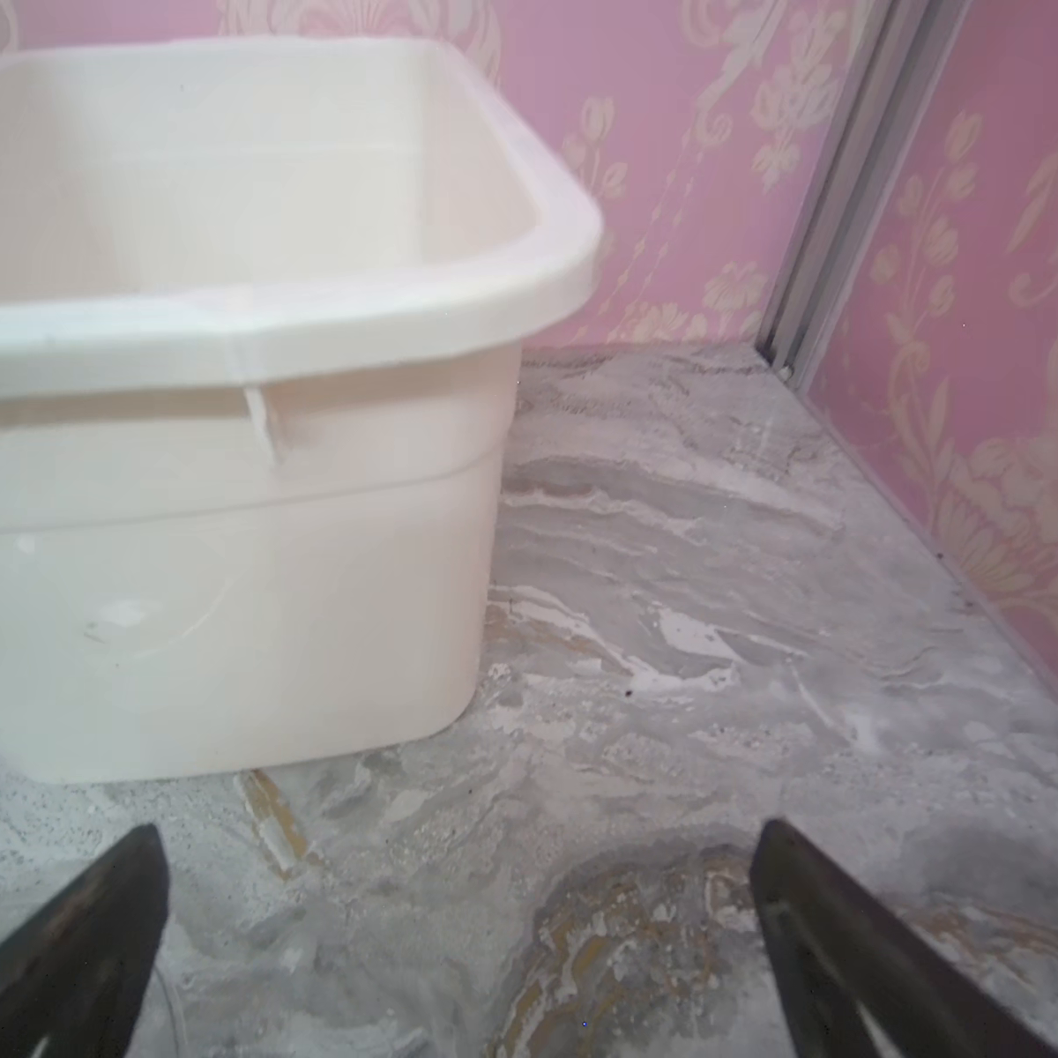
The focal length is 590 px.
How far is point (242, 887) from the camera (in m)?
0.197
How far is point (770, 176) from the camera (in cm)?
41.6
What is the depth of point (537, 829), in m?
0.211
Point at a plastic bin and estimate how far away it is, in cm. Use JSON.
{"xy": [65, 343], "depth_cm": 9.2}
